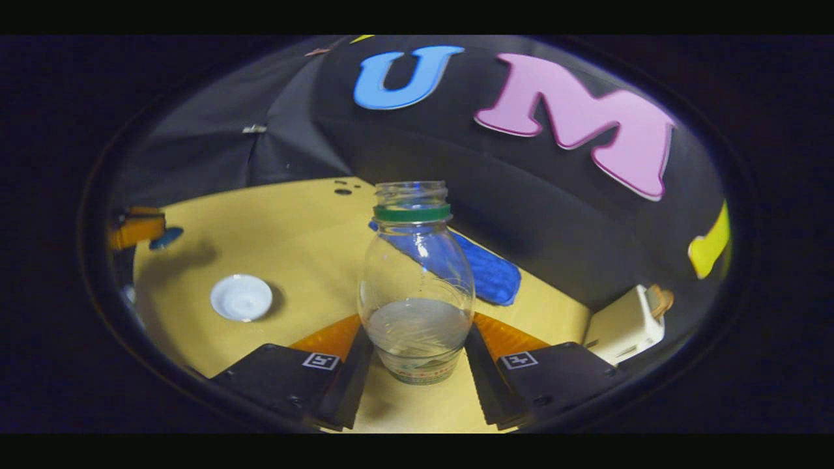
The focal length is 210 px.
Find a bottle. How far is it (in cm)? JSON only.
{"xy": [415, 300], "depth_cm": 9.0}
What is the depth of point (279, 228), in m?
0.352
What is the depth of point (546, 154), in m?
0.294
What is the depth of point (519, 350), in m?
0.078
